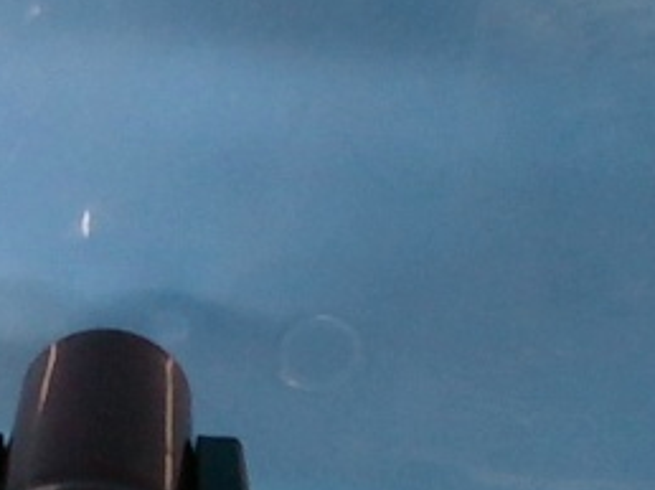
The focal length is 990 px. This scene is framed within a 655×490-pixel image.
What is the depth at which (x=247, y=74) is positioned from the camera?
17.6cm

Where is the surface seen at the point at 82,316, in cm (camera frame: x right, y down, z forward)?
(-4.7, 1.4, 18.7)

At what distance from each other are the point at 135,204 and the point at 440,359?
0.224 feet

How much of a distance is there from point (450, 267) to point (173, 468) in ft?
0.243

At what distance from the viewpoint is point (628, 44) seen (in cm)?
18.7

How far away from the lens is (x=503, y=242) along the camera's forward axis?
0.197 m

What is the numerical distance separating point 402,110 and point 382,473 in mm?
77

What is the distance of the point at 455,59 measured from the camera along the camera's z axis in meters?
0.182

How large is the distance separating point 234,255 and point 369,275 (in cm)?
2.6

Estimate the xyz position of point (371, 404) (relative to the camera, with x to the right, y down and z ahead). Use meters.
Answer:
(0.008, 0.032, 0.205)

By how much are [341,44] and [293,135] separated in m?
0.019

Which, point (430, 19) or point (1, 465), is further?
point (430, 19)

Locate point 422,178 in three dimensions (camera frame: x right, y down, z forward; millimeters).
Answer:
(17, -13, 189)

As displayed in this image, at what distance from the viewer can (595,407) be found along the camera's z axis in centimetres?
21.4

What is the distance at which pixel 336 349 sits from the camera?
0.653 ft

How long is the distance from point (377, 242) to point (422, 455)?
4.8 cm

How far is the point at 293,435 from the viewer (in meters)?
0.204

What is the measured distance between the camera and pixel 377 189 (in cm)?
18.8

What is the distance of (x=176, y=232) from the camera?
0.184 m
